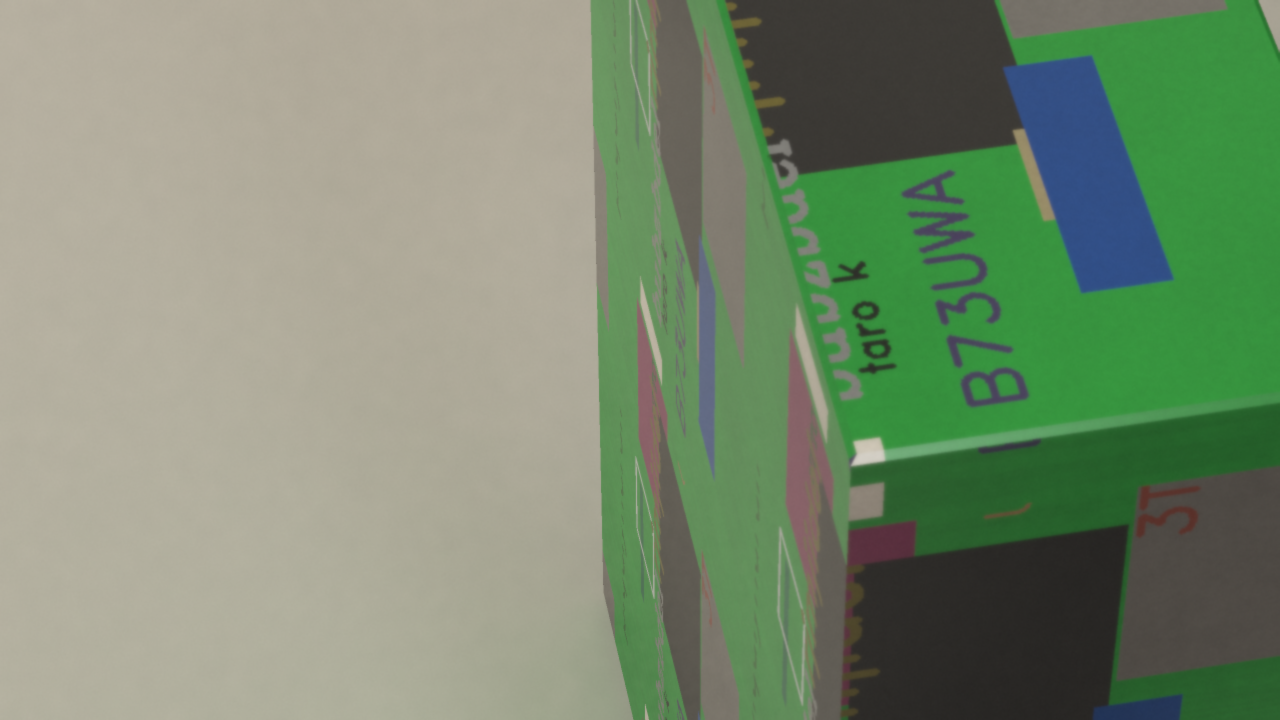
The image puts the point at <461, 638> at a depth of 71.1 cm.
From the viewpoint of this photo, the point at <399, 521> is 72.8 cm away.
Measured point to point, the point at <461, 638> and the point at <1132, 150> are 24.7 cm apart.
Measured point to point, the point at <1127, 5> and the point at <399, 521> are 25.2 cm apart.
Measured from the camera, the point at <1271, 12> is 80.6 cm away.
